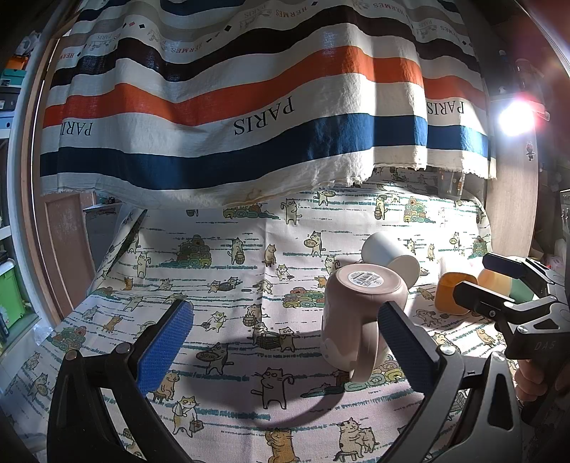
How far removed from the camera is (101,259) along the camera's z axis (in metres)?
0.36

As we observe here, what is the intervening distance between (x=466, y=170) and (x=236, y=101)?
1.755 ft

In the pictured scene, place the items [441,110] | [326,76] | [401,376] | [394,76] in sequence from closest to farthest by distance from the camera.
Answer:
[401,376], [326,76], [394,76], [441,110]

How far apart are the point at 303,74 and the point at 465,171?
42.1 centimetres

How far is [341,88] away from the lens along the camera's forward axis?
0.28 metres

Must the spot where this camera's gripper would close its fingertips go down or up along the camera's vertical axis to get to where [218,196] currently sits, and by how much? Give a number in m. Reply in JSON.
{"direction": "up", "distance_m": 0.103}

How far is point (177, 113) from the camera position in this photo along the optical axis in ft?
1.10

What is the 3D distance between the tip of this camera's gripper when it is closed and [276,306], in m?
0.19

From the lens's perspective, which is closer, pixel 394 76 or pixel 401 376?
pixel 401 376

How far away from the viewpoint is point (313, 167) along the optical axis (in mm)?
317

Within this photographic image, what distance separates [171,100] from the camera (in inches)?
13.08

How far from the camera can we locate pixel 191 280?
15.19 inches

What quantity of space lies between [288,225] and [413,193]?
1.181 feet

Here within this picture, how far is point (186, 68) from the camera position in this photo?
0.34m

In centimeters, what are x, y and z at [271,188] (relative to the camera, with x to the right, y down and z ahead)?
(-1.9, -7.6, 33.3)

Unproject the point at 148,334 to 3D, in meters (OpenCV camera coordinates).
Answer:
(-0.058, 0.041, 0.074)

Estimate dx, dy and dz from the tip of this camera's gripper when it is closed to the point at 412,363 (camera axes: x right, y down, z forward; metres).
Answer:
(0.052, 0.016, -0.064)

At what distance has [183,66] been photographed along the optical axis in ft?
1.09

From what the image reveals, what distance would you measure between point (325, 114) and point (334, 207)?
19.1 centimetres

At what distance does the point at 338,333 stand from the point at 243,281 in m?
0.24

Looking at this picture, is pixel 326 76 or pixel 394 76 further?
pixel 394 76

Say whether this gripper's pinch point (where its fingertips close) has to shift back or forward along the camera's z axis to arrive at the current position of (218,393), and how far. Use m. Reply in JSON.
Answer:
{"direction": "forward", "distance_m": 0.028}

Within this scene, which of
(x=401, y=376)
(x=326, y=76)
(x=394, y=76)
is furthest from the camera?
(x=394, y=76)

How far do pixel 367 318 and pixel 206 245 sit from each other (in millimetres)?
340

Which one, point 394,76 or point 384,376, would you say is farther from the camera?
point 394,76

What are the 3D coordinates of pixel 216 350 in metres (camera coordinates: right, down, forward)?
(-0.076, 0.128, 0.216)

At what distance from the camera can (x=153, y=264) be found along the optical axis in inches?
15.39
